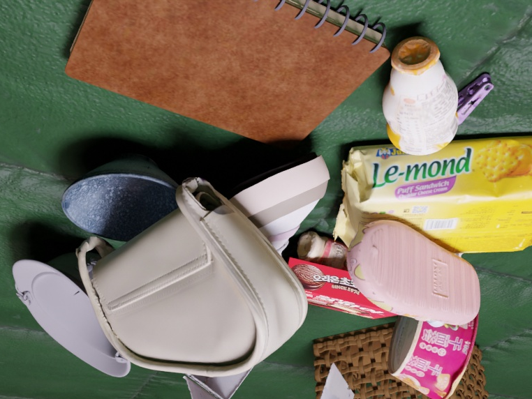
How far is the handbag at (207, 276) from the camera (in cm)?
65.7
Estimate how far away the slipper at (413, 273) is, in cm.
69.2
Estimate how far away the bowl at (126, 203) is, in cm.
67.7
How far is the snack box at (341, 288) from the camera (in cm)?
85.1
